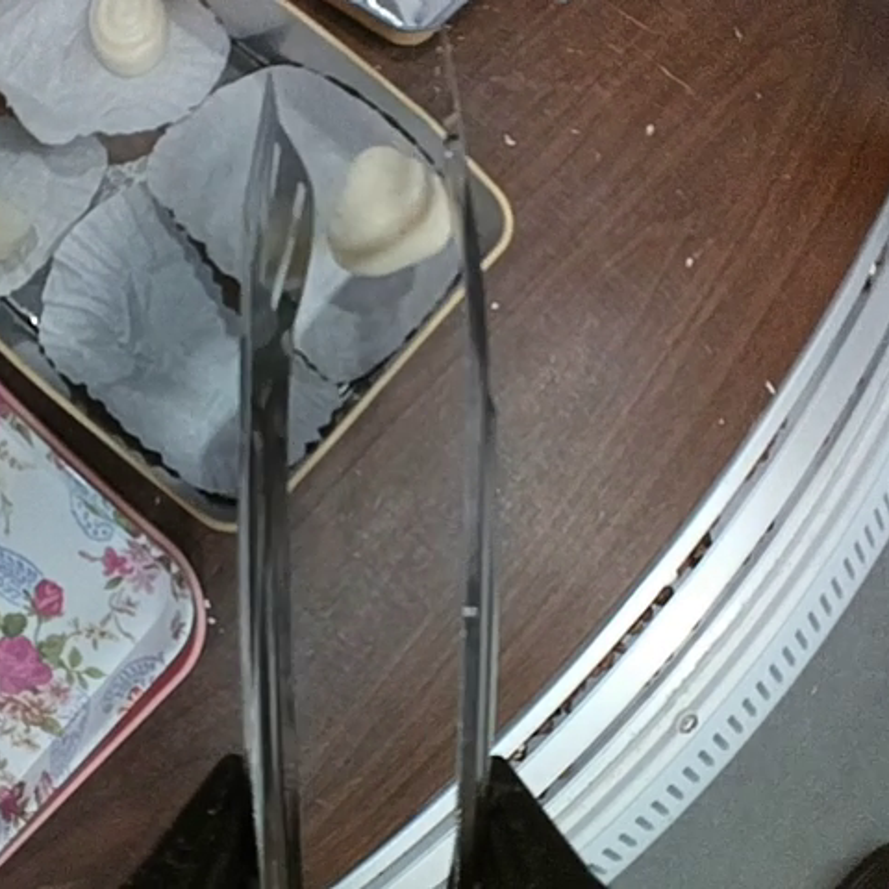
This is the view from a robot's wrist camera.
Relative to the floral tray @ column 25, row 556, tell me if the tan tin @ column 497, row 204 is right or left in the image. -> right
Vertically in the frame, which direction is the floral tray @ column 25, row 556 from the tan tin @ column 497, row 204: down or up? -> down
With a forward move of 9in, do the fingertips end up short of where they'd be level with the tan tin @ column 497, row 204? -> no
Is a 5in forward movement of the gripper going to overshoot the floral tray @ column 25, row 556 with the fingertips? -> yes
